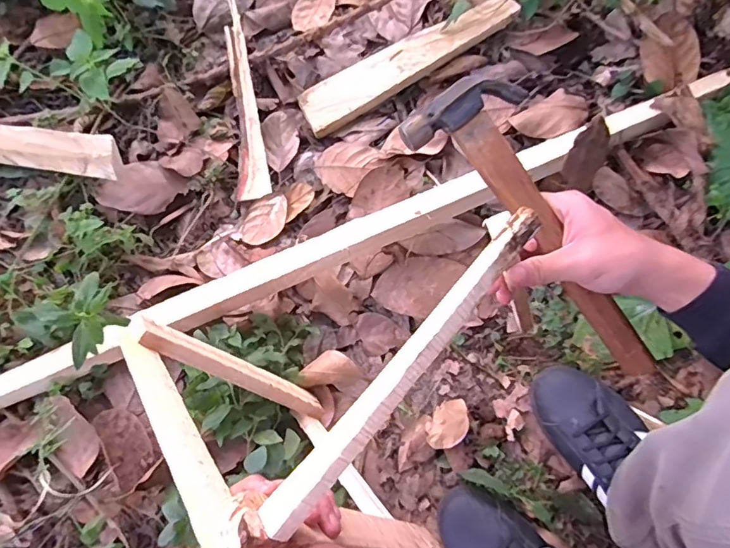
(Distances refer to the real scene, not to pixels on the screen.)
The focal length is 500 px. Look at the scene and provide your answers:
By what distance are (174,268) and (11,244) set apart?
0.197 meters

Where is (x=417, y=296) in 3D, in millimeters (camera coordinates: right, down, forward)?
(70, 30, 660)

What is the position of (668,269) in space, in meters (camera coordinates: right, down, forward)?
(0.226, -0.003, 0.372)

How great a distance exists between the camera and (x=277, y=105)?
2.486 ft

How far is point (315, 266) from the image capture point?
2.025ft

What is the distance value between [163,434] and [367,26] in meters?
0.677

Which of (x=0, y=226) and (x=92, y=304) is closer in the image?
(x=92, y=304)

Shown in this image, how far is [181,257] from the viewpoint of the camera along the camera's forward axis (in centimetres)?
66.3

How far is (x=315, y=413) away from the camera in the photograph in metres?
0.609

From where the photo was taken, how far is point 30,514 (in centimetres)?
55.2

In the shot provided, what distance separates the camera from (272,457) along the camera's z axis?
22.65 inches

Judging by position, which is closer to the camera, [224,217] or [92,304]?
[92,304]

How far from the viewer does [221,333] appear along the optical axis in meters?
0.597

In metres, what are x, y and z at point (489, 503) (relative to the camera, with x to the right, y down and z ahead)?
(0.142, 0.261, 0.570)

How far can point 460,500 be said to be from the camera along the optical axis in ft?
1.905

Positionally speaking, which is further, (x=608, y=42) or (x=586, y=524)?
(x=608, y=42)

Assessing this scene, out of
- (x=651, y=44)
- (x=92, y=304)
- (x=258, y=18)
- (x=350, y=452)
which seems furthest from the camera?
(x=258, y=18)

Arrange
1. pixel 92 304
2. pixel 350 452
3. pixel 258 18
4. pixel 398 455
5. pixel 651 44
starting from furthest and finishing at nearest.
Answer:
pixel 258 18 → pixel 651 44 → pixel 398 455 → pixel 92 304 → pixel 350 452

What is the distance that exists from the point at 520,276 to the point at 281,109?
20.05 inches

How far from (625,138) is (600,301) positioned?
0.356 m

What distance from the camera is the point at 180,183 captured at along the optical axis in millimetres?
677

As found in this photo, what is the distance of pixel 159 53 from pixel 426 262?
51.9cm
